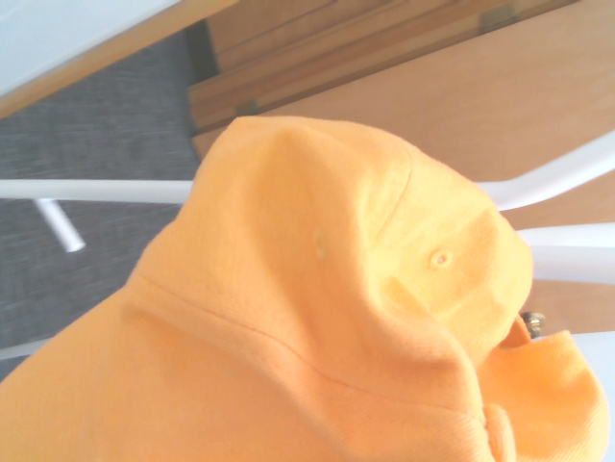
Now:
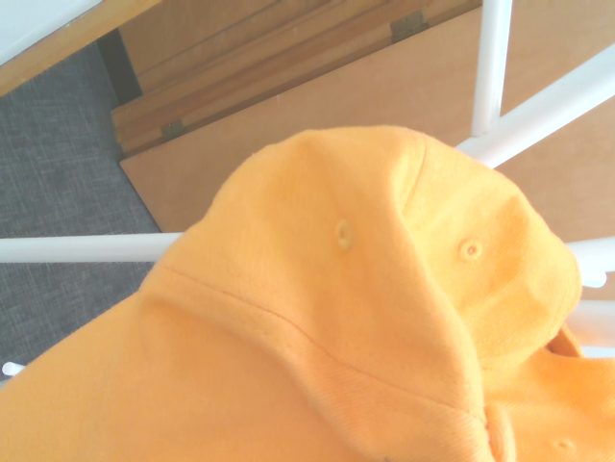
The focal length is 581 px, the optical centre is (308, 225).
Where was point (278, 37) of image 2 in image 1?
[361, 22]
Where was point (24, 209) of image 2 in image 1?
[103, 174]
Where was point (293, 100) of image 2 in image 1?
[370, 87]
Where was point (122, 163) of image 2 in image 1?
[194, 139]
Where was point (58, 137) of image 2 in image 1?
[138, 108]
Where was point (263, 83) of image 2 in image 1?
[342, 68]
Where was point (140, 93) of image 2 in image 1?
[218, 72]
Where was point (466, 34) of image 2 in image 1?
[558, 29]
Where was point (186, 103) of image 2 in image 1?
[262, 84]
